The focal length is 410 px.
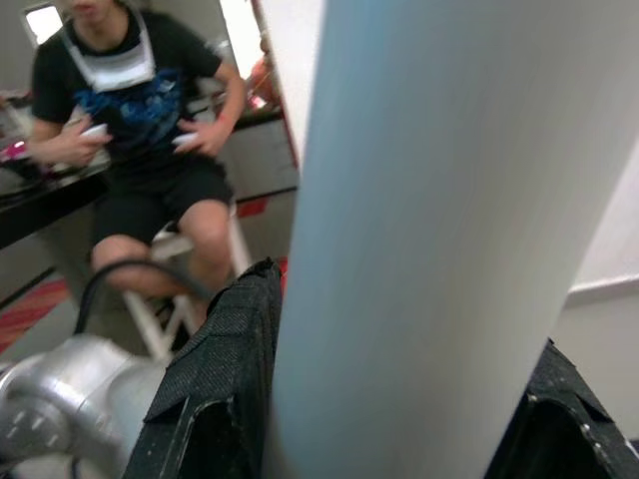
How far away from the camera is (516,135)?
4.1 cm

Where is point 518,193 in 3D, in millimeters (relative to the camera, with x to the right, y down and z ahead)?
(22, -5, 43)

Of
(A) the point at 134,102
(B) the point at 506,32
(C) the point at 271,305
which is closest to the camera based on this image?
(B) the point at 506,32

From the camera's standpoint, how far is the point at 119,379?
25.1 cm

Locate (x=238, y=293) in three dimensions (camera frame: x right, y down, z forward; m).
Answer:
(-0.016, 0.011, 0.081)

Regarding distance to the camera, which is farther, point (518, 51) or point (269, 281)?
point (269, 281)

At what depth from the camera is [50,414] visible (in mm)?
235

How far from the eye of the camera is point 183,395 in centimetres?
6.1

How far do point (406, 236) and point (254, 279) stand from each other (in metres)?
0.049

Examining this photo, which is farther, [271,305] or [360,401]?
[271,305]

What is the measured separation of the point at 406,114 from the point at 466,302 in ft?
0.078

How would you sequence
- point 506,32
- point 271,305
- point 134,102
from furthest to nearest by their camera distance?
1. point 134,102
2. point 271,305
3. point 506,32

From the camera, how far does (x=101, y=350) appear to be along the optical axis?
0.267 metres

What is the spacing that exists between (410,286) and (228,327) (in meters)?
0.037

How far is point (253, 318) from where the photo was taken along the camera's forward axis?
0.072m

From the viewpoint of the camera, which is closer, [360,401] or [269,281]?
[360,401]

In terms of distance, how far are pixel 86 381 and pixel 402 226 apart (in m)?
0.264

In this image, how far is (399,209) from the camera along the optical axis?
0.046 m

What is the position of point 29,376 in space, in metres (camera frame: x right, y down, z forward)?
(-0.174, 0.084, 0.242)

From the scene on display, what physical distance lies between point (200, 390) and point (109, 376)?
9.08 inches

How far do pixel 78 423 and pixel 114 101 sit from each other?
970 millimetres

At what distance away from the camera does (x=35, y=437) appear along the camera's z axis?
238mm

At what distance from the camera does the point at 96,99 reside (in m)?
1.004
